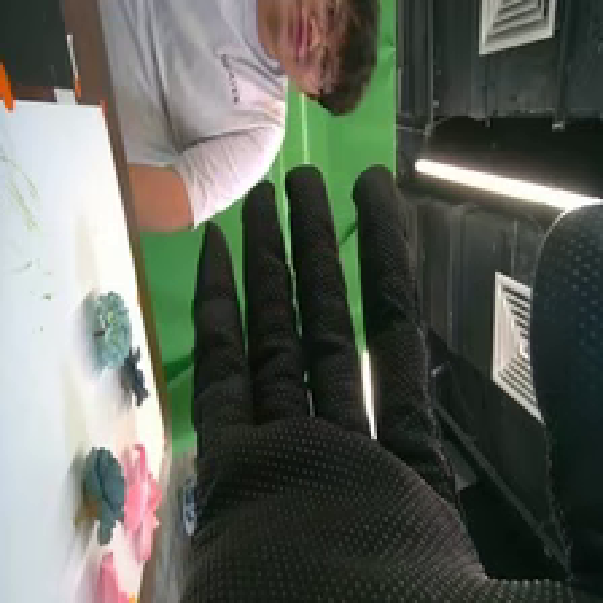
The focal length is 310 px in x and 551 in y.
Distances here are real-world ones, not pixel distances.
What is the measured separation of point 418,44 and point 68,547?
3.007m

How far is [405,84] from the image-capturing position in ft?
9.307

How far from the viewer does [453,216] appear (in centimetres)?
248.8

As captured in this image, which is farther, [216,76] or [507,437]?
[507,437]

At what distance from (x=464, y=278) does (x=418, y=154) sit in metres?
0.765

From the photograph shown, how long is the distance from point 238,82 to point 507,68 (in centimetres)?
202.0

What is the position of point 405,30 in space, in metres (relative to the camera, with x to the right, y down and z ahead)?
(0.916, -1.382, 2.756)

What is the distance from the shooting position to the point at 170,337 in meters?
1.367

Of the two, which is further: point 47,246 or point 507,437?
point 507,437

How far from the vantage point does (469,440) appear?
9.673 feet

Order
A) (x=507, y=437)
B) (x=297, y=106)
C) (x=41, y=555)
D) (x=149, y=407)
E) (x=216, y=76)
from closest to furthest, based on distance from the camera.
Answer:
(x=41, y=555)
(x=149, y=407)
(x=216, y=76)
(x=297, y=106)
(x=507, y=437)

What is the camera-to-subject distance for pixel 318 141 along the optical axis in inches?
58.12

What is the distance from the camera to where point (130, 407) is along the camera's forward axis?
0.372m

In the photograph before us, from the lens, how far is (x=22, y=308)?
211 mm

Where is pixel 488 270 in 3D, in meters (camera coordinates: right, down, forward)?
(1.390, -0.126, 2.283)

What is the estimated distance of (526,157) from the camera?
6.417 ft

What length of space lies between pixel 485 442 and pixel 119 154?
3.167 meters

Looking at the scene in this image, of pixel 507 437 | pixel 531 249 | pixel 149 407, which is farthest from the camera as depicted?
pixel 507 437

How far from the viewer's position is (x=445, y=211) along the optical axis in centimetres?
257.0

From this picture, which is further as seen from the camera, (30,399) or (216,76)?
(216,76)

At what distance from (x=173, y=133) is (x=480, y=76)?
7.300ft

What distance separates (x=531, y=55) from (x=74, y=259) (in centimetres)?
234.2

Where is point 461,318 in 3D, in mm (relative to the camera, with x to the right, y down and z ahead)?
(1344, 91, 2592)
